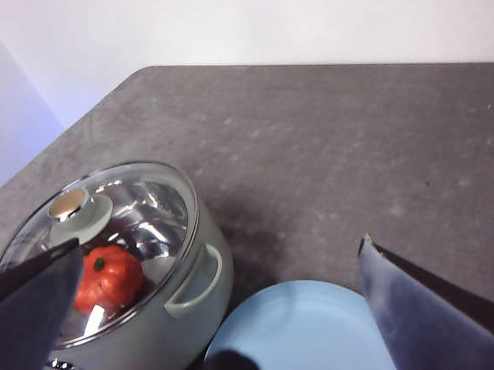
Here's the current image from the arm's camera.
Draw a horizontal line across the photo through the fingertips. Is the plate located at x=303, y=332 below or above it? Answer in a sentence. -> The plate located at x=303, y=332 appears below the fingertips in the photo.
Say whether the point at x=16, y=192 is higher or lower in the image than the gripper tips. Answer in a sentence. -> In the image, the point at x=16, y=192 appears higher than the gripper tips.
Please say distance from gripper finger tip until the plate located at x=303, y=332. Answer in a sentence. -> Distance from the claw tips to the plate located at x=303, y=332 is estimated at 0.321 meters.
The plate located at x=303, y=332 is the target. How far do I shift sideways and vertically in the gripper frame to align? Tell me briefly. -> You'd move 0.084 meters right and 0.230 meters down.
